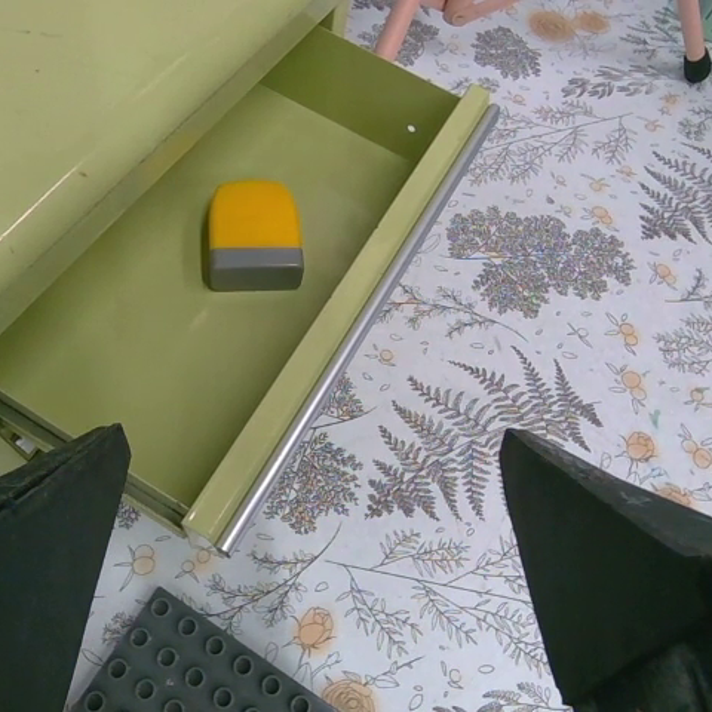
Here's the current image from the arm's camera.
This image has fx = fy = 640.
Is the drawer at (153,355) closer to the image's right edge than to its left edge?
no
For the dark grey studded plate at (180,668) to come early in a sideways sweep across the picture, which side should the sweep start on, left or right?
left
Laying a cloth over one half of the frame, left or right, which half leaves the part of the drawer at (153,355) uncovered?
right
